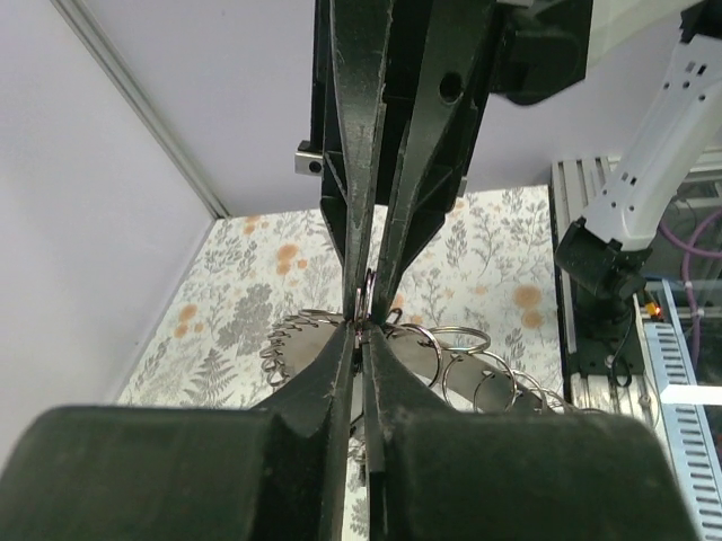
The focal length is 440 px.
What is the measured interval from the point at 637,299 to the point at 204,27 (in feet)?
2.547

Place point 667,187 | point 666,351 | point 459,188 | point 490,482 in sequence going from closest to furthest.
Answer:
point 490,482 → point 459,188 → point 667,187 → point 666,351

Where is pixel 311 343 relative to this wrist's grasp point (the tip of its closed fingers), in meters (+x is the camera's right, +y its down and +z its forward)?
(-0.015, 0.006, 0.012)

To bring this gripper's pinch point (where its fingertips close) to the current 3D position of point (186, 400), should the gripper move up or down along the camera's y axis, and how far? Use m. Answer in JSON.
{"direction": "down", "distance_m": 0.181}

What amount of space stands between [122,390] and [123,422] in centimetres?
85.5

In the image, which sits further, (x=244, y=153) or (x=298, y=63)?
(x=244, y=153)

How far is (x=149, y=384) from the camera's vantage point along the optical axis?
0.749m

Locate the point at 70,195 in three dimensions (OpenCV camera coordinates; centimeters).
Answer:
(-48.3, -13.4, 71.4)

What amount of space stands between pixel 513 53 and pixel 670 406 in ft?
1.608

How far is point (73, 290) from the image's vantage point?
2.343ft

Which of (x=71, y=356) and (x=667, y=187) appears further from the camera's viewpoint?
(x=71, y=356)

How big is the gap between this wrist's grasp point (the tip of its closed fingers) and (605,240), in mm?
411

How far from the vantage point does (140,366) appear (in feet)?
2.576

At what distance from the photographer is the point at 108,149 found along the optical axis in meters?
0.782

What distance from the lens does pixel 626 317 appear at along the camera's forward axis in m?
0.543

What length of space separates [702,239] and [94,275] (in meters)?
0.942

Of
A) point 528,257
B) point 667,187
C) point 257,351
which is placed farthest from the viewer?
point 257,351

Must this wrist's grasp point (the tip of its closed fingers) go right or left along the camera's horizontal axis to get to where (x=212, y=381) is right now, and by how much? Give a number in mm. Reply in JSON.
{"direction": "left", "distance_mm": 242}

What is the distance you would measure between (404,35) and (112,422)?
147mm

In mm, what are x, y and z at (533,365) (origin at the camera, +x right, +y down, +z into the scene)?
(218, 115, 562)

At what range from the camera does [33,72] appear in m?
0.666

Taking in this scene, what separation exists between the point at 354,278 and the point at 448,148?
3.02 inches

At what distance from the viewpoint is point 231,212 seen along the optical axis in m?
1.050

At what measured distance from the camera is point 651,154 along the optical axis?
40.9cm

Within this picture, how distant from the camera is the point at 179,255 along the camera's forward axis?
36.90 inches

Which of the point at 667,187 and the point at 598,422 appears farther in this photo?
the point at 667,187

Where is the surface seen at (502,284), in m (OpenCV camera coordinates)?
(0.207, 0.012, 0.655)
